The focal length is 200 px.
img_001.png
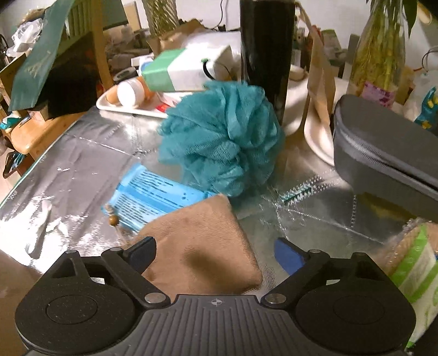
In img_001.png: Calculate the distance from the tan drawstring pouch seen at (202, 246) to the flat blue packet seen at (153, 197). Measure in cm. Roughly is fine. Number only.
8

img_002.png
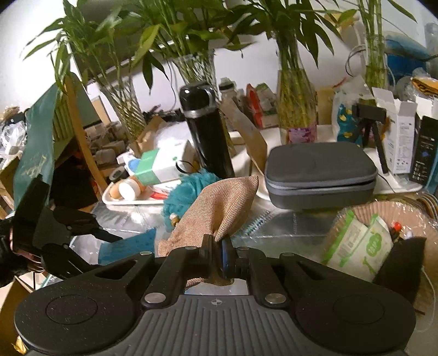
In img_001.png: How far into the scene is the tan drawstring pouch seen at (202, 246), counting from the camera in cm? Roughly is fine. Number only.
18

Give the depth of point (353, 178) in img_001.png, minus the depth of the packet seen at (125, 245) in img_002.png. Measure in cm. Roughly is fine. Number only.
-13

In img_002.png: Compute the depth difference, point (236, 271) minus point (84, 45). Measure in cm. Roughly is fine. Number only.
-29

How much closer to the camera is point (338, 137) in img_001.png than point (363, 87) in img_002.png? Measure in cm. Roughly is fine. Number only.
17

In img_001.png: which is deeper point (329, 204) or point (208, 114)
point (329, 204)

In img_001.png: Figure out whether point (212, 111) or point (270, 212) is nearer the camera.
point (212, 111)

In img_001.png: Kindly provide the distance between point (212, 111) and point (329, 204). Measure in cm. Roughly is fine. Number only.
16

